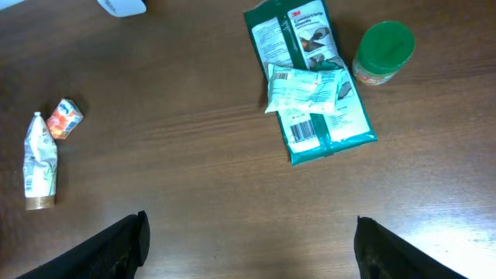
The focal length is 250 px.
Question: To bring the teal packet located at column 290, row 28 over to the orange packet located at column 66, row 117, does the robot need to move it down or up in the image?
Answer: down

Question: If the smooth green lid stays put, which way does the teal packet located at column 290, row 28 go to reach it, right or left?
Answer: right

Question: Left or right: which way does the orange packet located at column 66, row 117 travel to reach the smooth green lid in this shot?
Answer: right

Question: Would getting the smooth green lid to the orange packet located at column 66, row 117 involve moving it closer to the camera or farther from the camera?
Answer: farther

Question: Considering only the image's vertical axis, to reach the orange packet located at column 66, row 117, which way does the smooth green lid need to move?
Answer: down

